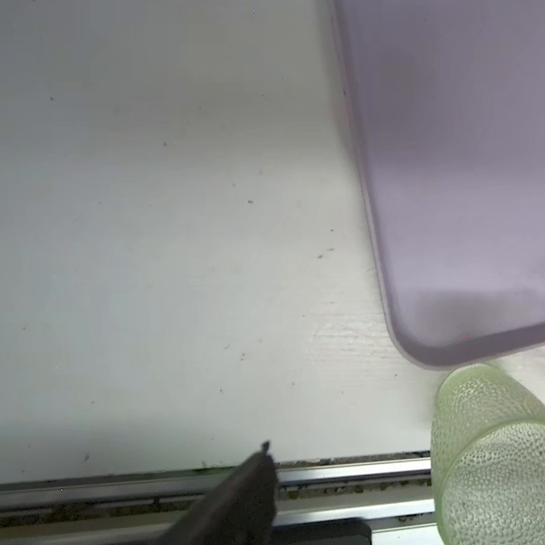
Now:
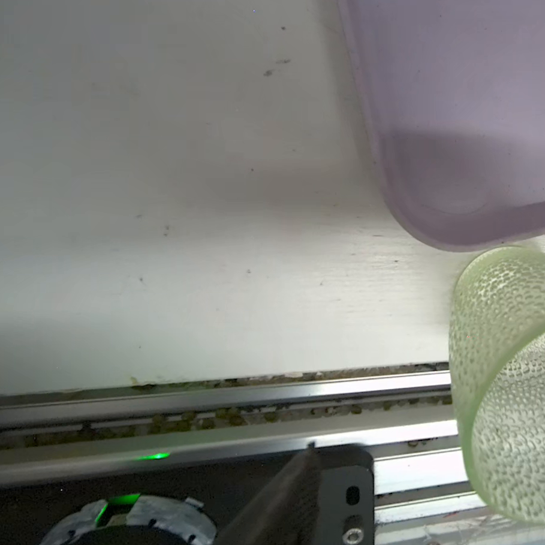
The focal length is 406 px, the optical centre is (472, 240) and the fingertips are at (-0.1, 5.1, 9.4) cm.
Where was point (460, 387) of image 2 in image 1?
[437, 470]
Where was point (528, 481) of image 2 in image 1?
[483, 541]
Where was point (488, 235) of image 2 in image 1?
[461, 359]
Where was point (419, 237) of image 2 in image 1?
[412, 361]
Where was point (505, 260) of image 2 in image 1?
[470, 378]
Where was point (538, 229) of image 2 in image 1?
[496, 354]
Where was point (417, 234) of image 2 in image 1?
[410, 359]
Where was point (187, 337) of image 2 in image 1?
[246, 431]
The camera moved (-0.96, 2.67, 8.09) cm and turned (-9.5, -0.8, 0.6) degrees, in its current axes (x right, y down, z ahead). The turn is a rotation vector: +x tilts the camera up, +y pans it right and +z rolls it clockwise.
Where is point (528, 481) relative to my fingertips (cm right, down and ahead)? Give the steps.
Same point in image 1: (483, 541)
Lens distortion: small
Corrected for the turn = (483, 541) rotated by (9.5, 0.8, -0.6) degrees = (490, 447)
Shift in x = 490 - 528 = -38 px
Pixels from centre = 490 - 472 = 18 px
Depth = (focal length × move right - pixels from centre × move ahead) / shift = (406 × (-0.96) - 18 × 8.09) / (-38) = (-389.76 - 145.62) / (-38) = -535.38 / (-38) = 14.1 cm
Right of the camera ≈ 2.0 cm
Down from the camera ≈ 7.8 cm
From the fingertips = (right, down, depth) - fingertips = (2.0, 7.8, 14.1) - (-0.1, 5.1, 9.4) = (2.1, 2.7, 4.7) cm
Between the fingers? no
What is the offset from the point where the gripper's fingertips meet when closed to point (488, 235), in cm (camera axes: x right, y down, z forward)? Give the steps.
Same point in image 1: (461, 359)
Lens distortion: small, but non-square pixels can throw off triangulation
Depth ≈ 17.0 cm
Right of the camera = (x - centre x) × depth / focal length = (488 - 472) × 17.0 / 406 = 0.7 cm
Down from the camera = (y - centre y) × depth / focal length = (235 - 240) × 17.0 / 406 = -0.2 cm
From the fingertips = (right, down, depth) - fingertips = (0.7, -0.2, 17.0) - (-0.1, 5.1, 9.4) = (0.8, -5.3, 7.6) cm
Between the fingers? no
